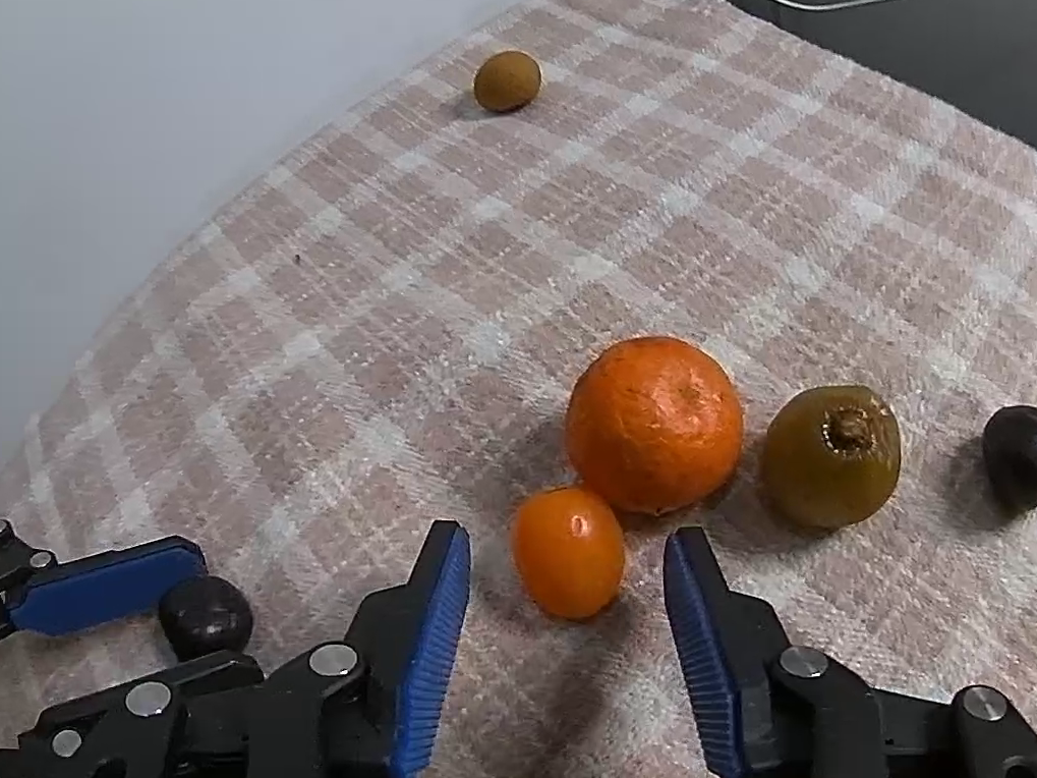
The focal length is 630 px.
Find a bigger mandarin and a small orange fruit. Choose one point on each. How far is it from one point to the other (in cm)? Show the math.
Bigger mandarin: at (653, 424), depth ~ 12.4 cm
Small orange fruit: at (569, 563), depth ~ 12.3 cm
Gap across the image ~ 3.3 cm
Depth gap = 12.4 - 12.3 = 0.1 cm
Total distance = sqrt(gap across the image**2 + depth gap**2) = sqrt(3.3**2 + 0.1**2) = 3.3 cm
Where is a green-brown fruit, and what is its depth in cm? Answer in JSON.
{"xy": [833, 456], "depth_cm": 11.8}
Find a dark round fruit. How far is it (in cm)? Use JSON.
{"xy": [206, 617], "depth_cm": 12.7}
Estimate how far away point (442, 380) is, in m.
0.172
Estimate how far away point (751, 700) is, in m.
0.072
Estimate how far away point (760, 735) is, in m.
0.067
